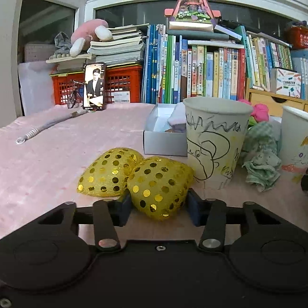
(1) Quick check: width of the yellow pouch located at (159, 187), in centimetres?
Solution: Roughly 4.9 centimetres.
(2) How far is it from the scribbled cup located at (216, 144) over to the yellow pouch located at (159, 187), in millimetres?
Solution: Around 68 millimetres, point to point.
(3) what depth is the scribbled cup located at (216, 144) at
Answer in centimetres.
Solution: Maybe 15.7 centimetres.
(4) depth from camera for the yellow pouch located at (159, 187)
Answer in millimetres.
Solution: About 128 millimetres.
